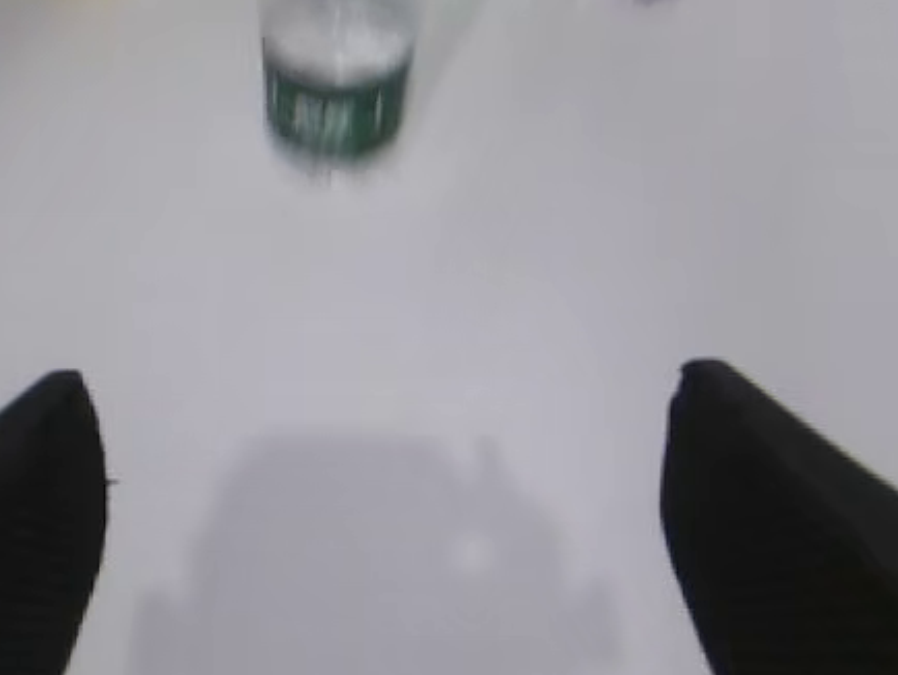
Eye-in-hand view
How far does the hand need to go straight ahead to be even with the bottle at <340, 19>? 9.1 in
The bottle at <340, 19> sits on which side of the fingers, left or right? left
